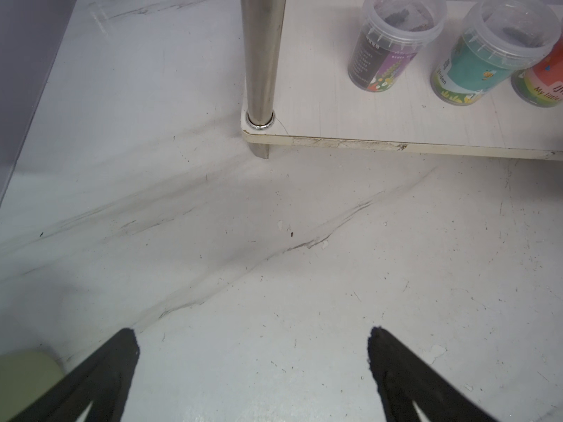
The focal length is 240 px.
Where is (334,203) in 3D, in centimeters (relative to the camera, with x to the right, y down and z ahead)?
(6.2, -0.8, 29.7)

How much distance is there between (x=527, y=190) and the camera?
1.070 feet

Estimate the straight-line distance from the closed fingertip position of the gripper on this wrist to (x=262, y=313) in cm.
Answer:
16.7

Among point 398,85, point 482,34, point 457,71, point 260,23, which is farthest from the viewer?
point 398,85

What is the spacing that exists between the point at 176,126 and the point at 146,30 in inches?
7.15

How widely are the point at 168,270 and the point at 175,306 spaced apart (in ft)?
0.122

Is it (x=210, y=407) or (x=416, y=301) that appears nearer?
(x=210, y=407)

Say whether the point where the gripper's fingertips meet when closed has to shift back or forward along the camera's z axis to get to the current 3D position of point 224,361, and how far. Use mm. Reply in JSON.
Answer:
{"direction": "forward", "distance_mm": 141}

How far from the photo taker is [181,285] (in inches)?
9.93

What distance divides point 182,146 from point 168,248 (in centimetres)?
12.7

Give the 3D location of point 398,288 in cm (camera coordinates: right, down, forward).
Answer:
(12.6, 7.9, 27.6)

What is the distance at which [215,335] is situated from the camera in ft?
0.794

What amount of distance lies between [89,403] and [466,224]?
0.364 meters

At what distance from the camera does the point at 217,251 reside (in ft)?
0.874

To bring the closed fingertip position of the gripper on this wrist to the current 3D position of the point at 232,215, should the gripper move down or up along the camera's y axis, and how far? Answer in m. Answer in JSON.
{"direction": "up", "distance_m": 0.044}

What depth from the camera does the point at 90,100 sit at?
1.009ft

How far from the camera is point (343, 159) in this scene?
0.315 metres

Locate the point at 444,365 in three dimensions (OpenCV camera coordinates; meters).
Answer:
(0.160, 0.144, 0.258)

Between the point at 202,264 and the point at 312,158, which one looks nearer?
the point at 202,264

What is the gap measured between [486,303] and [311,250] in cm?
19.0

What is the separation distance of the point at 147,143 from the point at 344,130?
246mm

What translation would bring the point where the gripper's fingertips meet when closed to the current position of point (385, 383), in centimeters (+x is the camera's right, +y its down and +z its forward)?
(4.8, 0.9, -0.4)

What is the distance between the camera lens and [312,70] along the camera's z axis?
0.270 m

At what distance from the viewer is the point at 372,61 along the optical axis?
23.8 centimetres

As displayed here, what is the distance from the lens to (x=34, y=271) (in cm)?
24.0

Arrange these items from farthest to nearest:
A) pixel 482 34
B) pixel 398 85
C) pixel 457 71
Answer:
pixel 398 85 → pixel 457 71 → pixel 482 34

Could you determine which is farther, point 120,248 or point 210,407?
point 120,248
